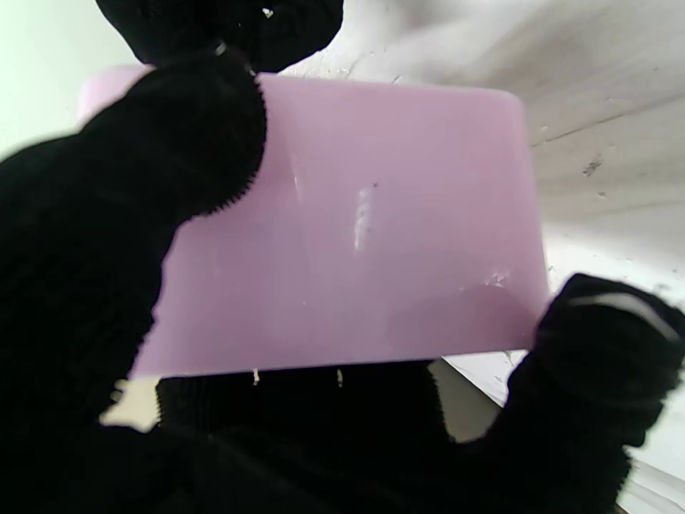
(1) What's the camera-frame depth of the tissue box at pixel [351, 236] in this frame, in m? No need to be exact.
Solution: 0.10 meters, roughly.
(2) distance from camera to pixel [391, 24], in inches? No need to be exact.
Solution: Somewhere near 9 inches.
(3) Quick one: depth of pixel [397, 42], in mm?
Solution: Depth: 244 millimeters.
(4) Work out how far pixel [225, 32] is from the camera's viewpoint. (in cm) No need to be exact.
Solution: Maybe 16 centimeters.
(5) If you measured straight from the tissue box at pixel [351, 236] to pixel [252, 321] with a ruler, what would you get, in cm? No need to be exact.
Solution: Close to 3 centimeters.
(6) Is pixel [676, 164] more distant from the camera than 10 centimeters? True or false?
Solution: true
